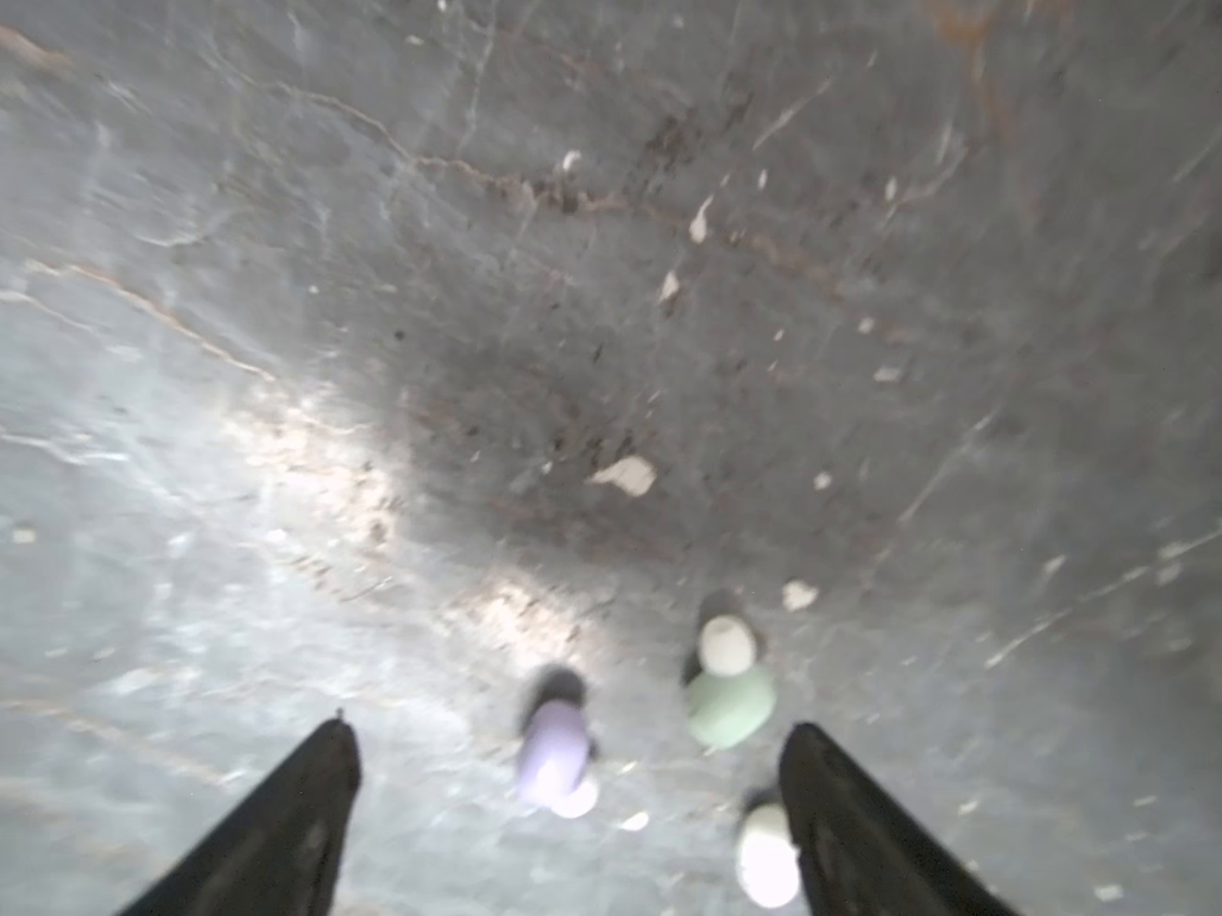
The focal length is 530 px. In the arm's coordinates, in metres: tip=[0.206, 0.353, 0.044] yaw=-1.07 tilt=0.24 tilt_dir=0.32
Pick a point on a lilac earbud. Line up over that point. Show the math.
Lilac earbud: pixel (555, 750)
Going straight down, the gripper lands at: (561, 635)
Gap right in the picture ~ -0.002 m
Gap up in the picture ~ -0.024 m
Picture right, in the arm's axes = (cos(yaw), sin(yaw)) = (cos(-1.07), sin(-1.07)) = (0.480, -0.877)
Picture up, in the arm's axes = (-sin(yaw), cos(yaw)) = (0.877, 0.480)
Move = gap right * picture right + gap up * picture up = -0.002 * (0.480, -0.877) + (-0.024) * (0.877, 0.480) = (-0.022, -0.010) m
Target = tip + move = (0.206, 0.353) + (-0.022, -0.010) = (0.184, 0.343) m
Length of the move = sqrt((-0.022)**2 + (-0.010)**2) = 0.024 m
Lined up before moving (within 0.02 m)? 0.024 >= 0.02, so no
